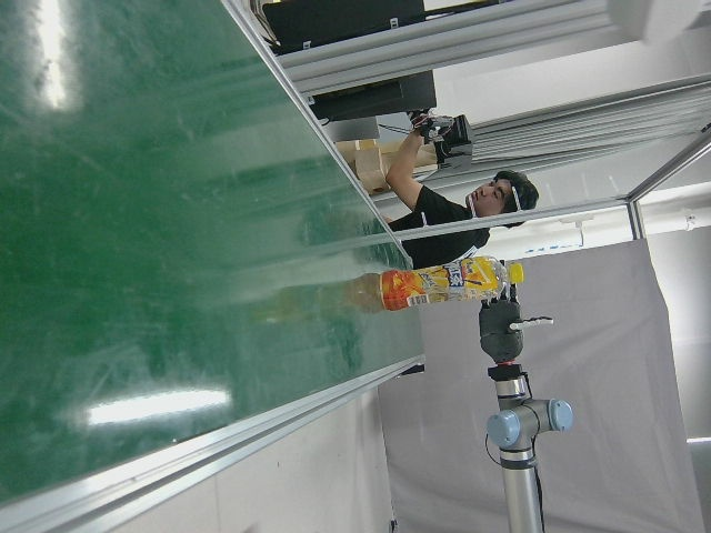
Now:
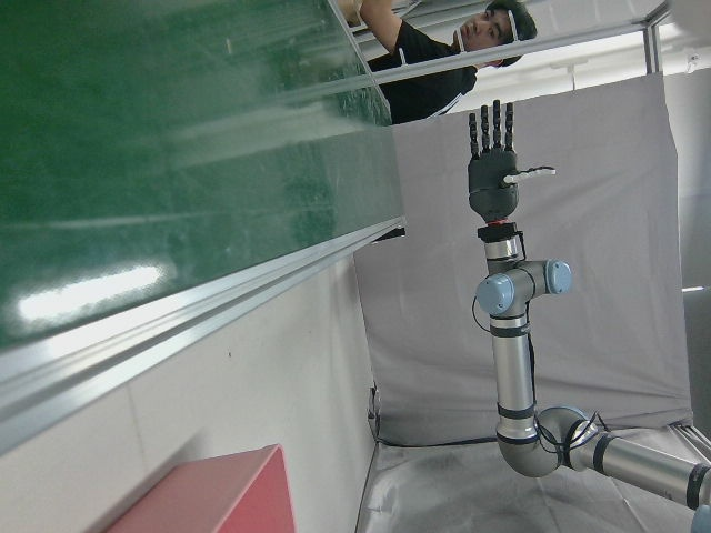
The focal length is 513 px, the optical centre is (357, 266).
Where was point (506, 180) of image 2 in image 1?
[511, 327]
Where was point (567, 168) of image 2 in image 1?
[568, 317]
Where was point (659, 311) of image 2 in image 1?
[665, 454]
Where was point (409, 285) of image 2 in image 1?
[428, 419]
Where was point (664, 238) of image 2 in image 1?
[663, 383]
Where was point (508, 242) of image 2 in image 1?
[515, 381]
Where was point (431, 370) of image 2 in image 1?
[449, 505]
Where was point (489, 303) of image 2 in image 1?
[498, 436]
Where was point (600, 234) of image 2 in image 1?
[603, 378]
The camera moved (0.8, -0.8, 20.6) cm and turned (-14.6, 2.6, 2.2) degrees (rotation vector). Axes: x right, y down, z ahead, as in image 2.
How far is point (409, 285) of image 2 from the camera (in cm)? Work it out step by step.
In image 1: (428, 419)
Lens distortion: small
Corrected for the turn = (428, 419) rotated by (14.6, -2.6, -2.2) degrees = (405, 281)
Parallax in x = 405 - 409 = -4 px, too small to triangulate
Estimated depth ≈ 159.7 cm
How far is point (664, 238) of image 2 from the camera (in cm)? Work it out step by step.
In image 1: (663, 383)
Lens distortion: small
Corrected for the turn = (663, 383) rotated by (14.6, -2.6, -2.2) degrees = (628, 238)
Parallax in x = 628 - 664 = -36 px
Pixels from centre = 628 - 357 = 271 px
Depth = (focal length · move right - pixels from centre · move ahead) / parallax = (513 · 0.8 - 271 · 20.6) / (-36) = (410.4 - 5582.6) / (-36) = -5172.2 / (-36) = 143.7 cm
